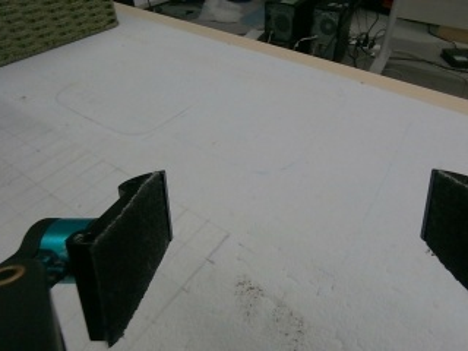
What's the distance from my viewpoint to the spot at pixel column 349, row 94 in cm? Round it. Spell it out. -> Thirty-five centimetres.
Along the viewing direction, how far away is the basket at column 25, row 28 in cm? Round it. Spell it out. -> Forty-two centimetres.
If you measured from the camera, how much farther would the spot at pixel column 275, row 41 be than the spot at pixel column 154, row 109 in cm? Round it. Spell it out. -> One hundred thirty-two centimetres.
